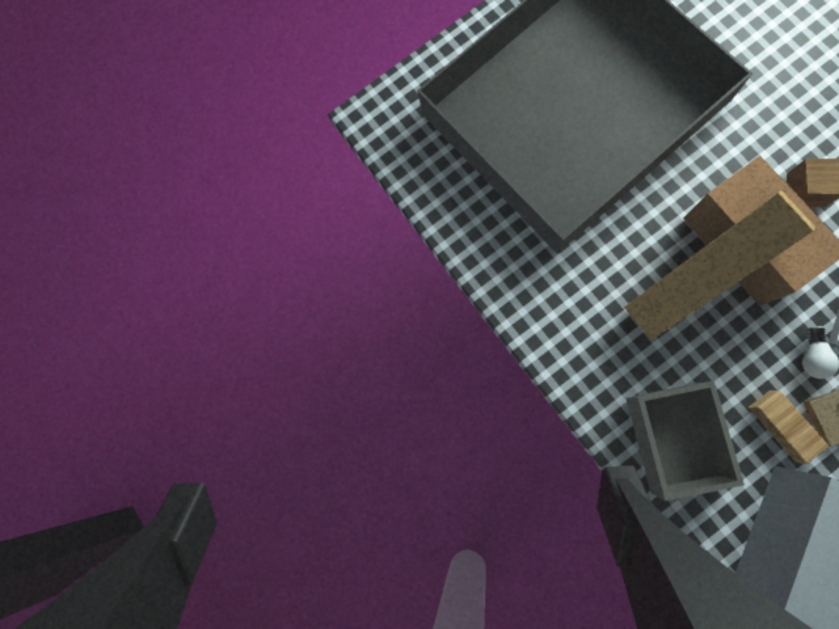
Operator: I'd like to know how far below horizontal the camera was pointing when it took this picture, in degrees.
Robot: 78°
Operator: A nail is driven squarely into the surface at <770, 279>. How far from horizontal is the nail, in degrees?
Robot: 0°
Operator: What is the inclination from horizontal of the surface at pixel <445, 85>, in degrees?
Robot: 90°
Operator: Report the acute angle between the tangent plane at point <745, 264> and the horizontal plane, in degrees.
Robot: 37°
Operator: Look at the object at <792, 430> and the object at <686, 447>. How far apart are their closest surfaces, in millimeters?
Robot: 43 millimetres
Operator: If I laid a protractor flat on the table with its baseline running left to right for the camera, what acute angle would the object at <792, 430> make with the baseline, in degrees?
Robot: 54°
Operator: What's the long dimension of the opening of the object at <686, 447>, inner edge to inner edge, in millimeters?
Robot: 87 millimetres
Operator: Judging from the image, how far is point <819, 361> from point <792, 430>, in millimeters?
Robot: 73 millimetres
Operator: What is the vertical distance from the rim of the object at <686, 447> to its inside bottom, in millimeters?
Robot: 43 millimetres
